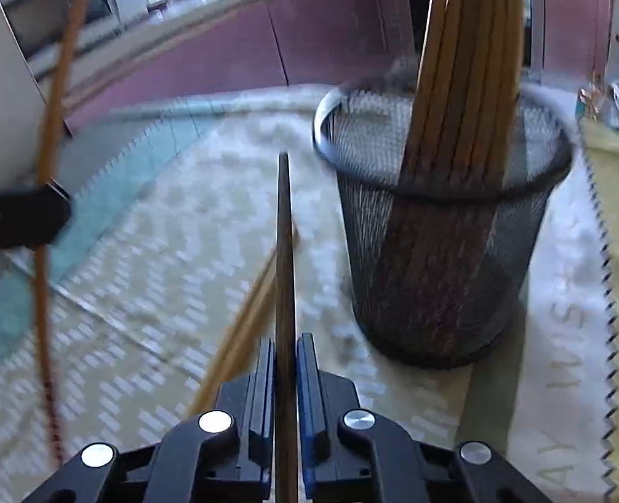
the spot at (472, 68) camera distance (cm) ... 12.6
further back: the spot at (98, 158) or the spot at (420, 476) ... spot at (98, 158)
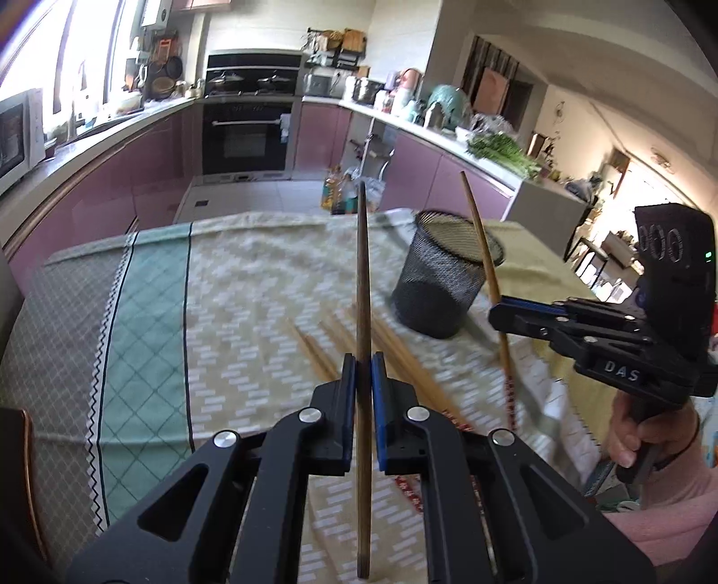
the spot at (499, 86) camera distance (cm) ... 269.3
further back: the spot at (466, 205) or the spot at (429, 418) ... spot at (466, 205)
